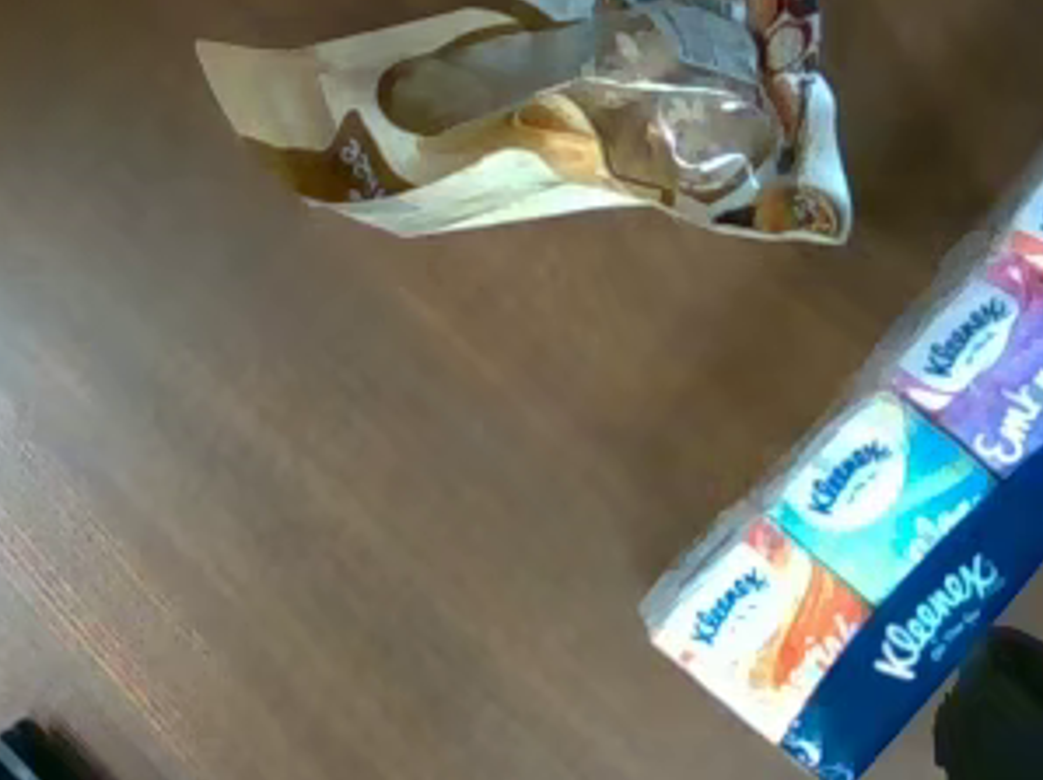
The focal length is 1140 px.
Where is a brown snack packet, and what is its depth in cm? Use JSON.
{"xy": [631, 92], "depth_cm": 36.7}
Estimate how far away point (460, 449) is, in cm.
41.9
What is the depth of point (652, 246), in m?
0.41
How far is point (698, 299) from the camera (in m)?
0.41
